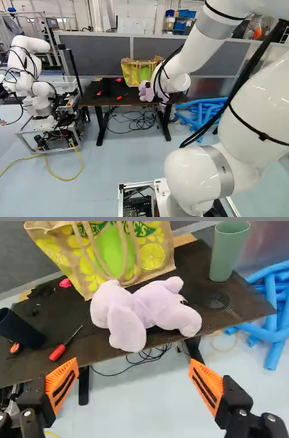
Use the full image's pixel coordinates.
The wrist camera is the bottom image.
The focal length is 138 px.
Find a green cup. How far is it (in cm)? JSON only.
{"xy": [227, 250], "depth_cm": 40.3}
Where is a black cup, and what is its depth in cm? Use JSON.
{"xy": [14, 328], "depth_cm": 45.4}
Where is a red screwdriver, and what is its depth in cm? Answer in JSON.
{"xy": [60, 351], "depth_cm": 49.6}
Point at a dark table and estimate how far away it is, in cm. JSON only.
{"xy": [218, 320], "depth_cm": 42.3}
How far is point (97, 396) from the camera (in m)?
1.05
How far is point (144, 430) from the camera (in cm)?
87.4
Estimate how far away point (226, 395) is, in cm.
11.5
